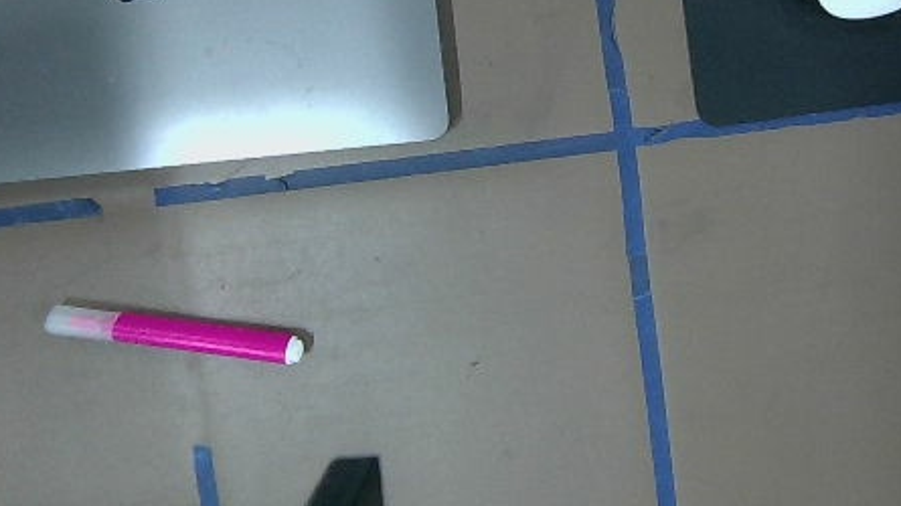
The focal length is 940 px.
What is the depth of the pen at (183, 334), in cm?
50.6
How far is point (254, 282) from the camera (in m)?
0.504
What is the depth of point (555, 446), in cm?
51.0
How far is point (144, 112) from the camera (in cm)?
49.1
